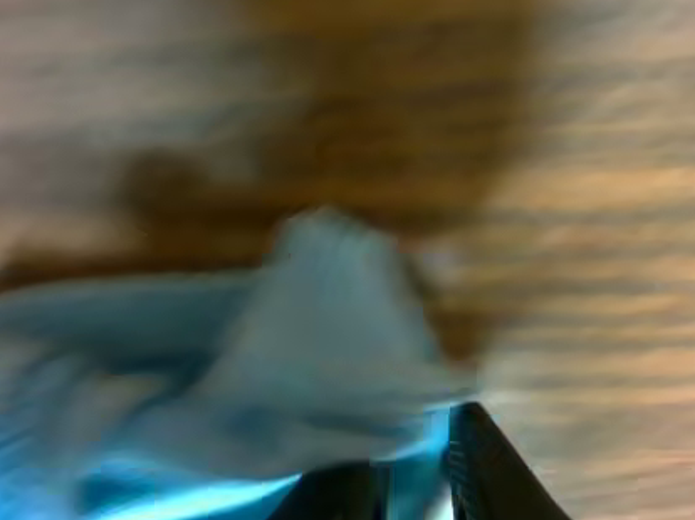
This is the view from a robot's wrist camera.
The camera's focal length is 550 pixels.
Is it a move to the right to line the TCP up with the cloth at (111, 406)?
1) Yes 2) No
2)
